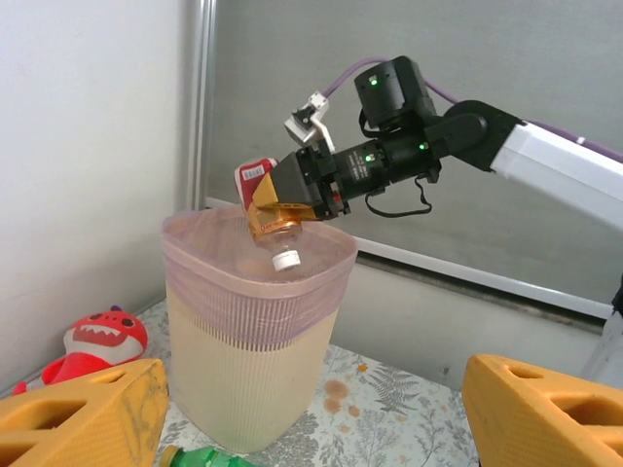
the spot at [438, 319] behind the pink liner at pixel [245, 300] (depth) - 43 centimetres
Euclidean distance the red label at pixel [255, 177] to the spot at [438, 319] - 61 centimetres
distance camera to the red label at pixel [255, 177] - 44 centimetres
